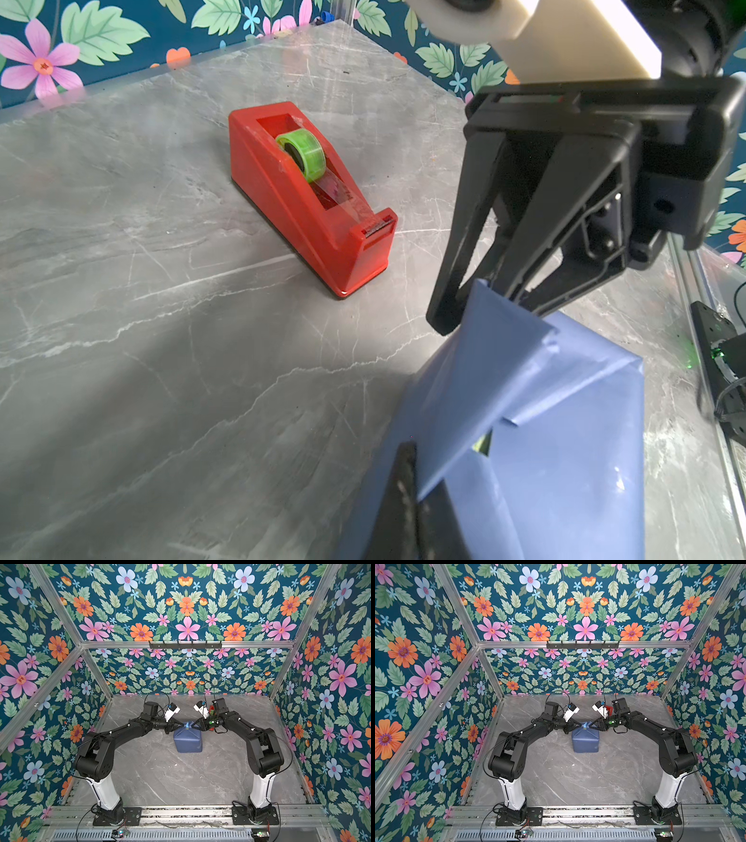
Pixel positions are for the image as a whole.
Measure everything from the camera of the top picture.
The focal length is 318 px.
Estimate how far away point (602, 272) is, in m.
0.143
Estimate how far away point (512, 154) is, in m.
0.146
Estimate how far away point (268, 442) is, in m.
0.200
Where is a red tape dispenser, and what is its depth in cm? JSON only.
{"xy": [306, 196], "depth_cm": 24.2}
